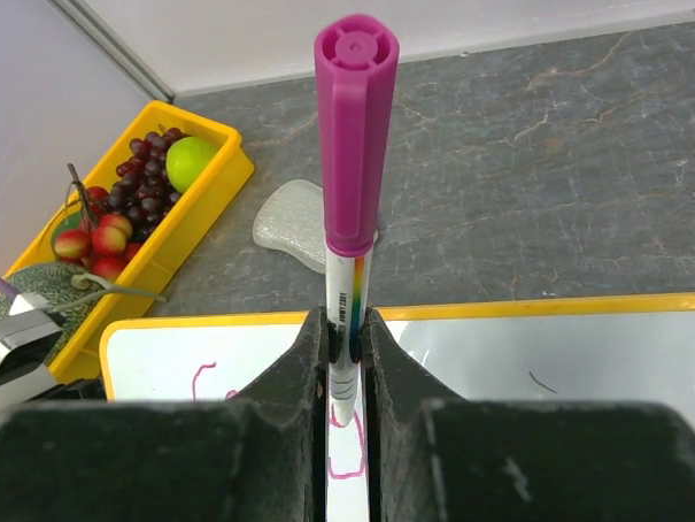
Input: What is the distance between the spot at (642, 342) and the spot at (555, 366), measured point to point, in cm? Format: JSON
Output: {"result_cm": 3.1}
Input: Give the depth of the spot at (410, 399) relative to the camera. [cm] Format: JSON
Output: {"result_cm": 8.0}
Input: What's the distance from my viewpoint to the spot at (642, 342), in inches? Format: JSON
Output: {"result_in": 6.3}
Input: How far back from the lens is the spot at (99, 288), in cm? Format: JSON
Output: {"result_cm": 53.7}
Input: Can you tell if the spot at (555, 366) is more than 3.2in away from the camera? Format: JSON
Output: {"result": true}
